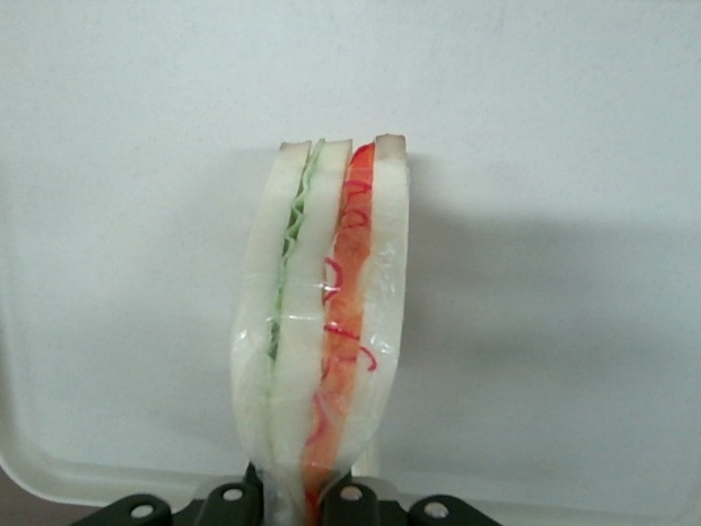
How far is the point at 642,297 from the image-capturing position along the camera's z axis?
23.1cm

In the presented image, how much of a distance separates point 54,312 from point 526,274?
0.227 metres

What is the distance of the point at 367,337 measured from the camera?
133 millimetres

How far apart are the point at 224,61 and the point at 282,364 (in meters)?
0.143

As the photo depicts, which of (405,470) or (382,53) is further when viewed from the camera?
(405,470)

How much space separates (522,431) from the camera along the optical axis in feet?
0.825

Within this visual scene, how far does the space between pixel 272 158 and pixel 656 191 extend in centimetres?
16.5

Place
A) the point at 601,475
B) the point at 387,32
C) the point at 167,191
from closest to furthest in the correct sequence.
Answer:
the point at 387,32 → the point at 167,191 → the point at 601,475

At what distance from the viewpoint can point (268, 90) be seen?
0.709ft

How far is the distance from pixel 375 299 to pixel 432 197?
9.6cm

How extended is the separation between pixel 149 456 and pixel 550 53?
273mm

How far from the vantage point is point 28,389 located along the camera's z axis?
0.853ft

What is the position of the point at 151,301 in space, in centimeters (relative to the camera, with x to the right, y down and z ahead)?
(-9.6, 1.9, 24.4)

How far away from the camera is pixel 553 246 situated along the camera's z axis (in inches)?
8.92

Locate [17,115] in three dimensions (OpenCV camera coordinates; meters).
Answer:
(-0.146, -0.065, 0.224)

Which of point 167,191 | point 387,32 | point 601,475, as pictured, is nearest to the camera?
point 387,32

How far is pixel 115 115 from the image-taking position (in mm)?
222

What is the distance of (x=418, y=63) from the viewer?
210 mm

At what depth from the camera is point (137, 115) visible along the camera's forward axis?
0.222m

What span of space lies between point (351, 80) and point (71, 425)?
0.226m

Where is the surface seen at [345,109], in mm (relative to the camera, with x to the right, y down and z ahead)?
(-2, -64, 216)
